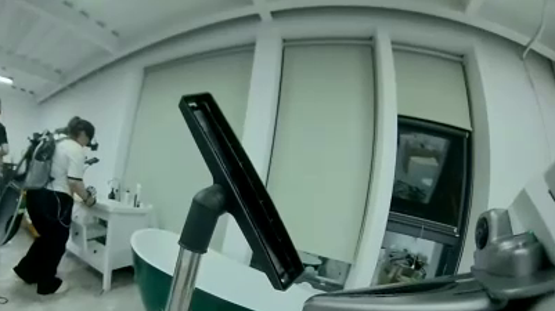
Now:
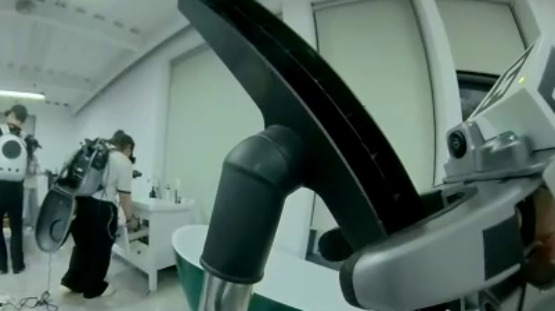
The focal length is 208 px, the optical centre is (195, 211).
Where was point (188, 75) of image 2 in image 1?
[160, 85]
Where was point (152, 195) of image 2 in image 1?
[112, 197]
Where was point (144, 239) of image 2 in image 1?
[101, 239]
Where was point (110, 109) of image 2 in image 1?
[76, 104]
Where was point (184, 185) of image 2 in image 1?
[144, 191]
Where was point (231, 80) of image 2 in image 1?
hidden
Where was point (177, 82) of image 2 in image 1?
[148, 89]
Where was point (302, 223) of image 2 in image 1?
hidden
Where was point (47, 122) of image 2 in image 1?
[11, 108]
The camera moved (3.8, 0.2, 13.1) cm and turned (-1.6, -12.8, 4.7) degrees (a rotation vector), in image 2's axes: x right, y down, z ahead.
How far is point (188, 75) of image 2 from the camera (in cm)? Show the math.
In image 1: (160, 85)
Lens distortion: too large to triangulate
Depth ≈ 219.4 cm
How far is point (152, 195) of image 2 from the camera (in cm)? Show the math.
In image 1: (112, 197)
Lens distortion: small
Without the rotation = (112, 197) rotated by (1.6, 12.8, -4.7) degrees = (161, 197)
Shift in x = 161 − 152 = 9 px, too small to triangulate
Depth ≈ 229.3 cm
